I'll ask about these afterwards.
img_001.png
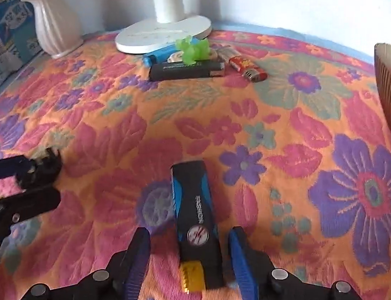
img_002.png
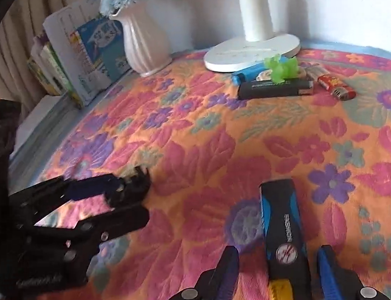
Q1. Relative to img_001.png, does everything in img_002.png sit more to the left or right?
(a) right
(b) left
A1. a

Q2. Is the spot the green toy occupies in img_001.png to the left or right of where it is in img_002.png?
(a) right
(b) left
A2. b

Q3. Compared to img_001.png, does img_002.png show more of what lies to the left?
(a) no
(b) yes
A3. b

